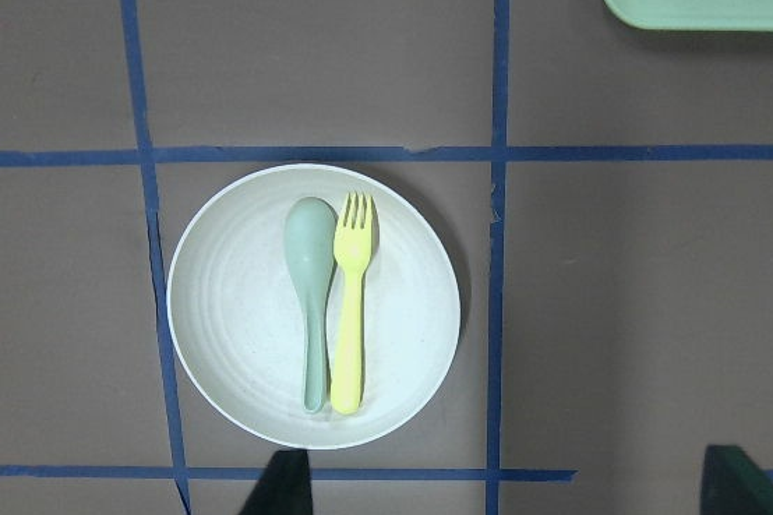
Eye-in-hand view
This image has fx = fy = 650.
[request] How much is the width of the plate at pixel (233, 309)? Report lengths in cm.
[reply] My estimate is 19.7 cm.
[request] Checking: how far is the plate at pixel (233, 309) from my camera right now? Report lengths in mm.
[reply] The camera is 465 mm from the plate at pixel (233, 309).
